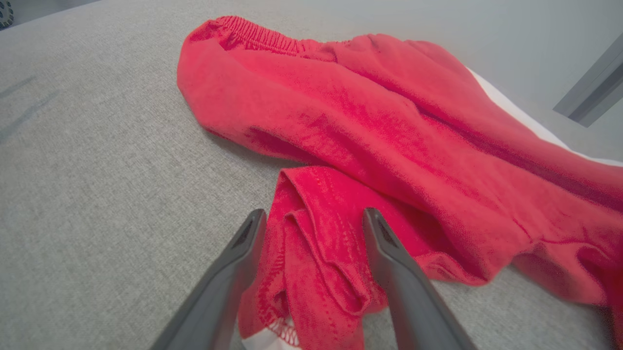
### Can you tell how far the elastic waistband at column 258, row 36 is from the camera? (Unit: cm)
19.0

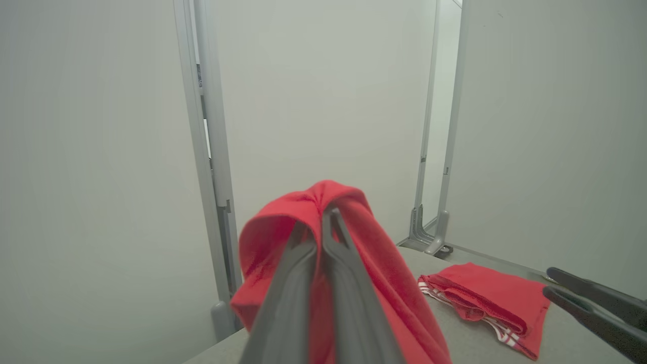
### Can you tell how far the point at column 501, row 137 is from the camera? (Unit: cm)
90.8

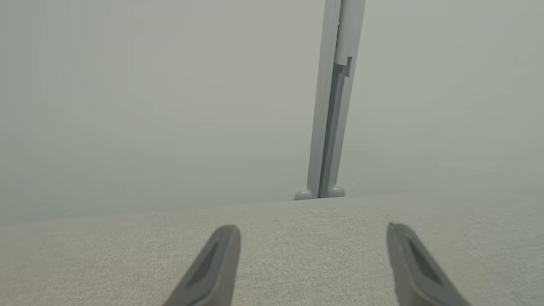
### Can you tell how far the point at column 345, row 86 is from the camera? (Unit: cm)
70.5

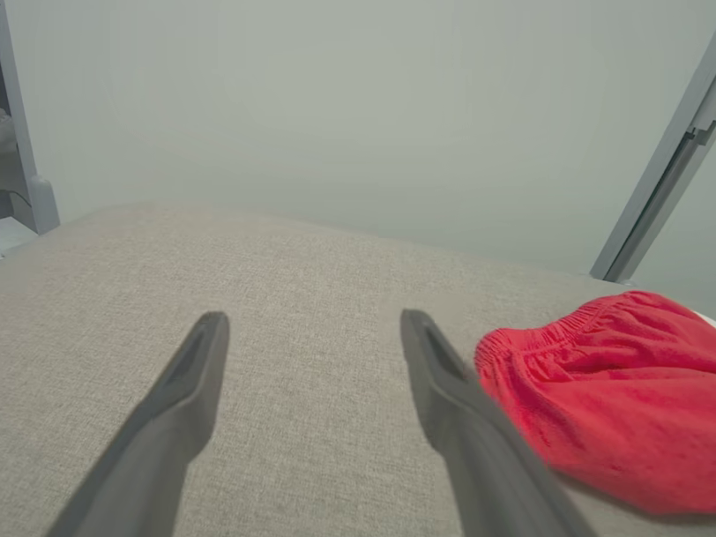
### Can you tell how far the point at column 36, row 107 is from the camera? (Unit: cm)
65.8

